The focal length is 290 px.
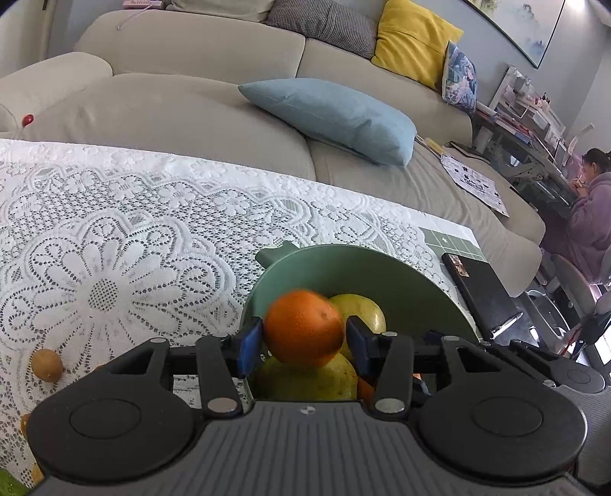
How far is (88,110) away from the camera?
42.5 cm

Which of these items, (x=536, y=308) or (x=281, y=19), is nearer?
(x=281, y=19)

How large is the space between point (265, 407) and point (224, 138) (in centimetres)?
53.8

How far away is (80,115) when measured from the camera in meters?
0.412

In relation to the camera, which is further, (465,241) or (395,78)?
(395,78)

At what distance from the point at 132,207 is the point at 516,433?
37.2cm

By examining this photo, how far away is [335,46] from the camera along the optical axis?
0.959 metres

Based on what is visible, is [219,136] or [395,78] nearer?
[219,136]

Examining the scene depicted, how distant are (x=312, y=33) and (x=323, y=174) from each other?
0.810m

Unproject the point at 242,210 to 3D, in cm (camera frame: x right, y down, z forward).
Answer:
(-8.3, -5.7, 36.0)

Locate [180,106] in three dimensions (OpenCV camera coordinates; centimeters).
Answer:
(-28.8, -33.8, 53.9)

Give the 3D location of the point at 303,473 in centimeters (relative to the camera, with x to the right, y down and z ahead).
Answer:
(-0.1, 4.0, 4.1)

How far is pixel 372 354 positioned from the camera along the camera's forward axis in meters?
0.101

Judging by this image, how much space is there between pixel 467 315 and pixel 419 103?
3.704ft

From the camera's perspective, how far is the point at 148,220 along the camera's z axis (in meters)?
0.288

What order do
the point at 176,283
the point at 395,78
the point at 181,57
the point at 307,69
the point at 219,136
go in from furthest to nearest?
the point at 395,78, the point at 307,69, the point at 181,57, the point at 219,136, the point at 176,283

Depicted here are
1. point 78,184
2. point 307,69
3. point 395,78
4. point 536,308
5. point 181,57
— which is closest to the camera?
point 78,184

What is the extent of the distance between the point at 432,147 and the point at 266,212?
936 millimetres

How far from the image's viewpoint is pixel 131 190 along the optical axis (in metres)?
0.314

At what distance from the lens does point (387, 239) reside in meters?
0.433

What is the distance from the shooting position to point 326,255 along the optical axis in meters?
0.226

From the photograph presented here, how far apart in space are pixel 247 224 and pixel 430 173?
638mm

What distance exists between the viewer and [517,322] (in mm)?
373
